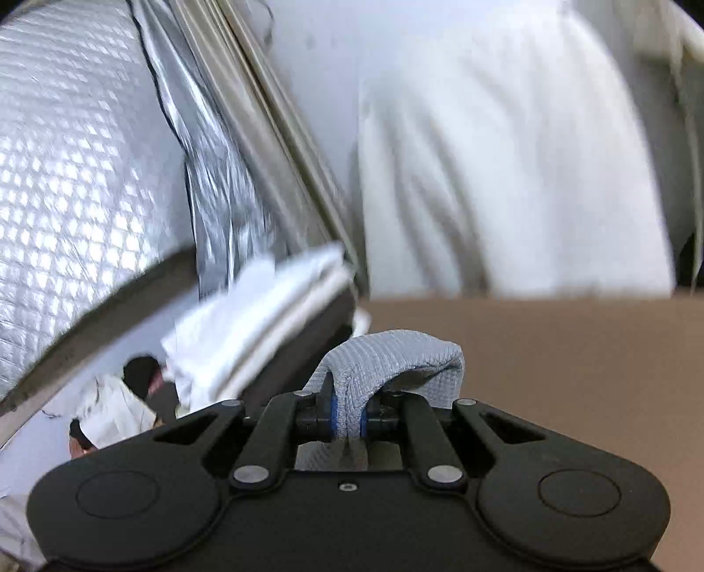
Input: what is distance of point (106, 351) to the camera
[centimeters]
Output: 87.7 cm.
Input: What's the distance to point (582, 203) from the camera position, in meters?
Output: 0.523 m.
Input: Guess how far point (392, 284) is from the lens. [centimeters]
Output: 101.1 cm.
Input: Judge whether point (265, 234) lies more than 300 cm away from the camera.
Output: No.
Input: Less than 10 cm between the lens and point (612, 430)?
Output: No.
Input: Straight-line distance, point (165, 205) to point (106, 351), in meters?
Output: 0.549 m.
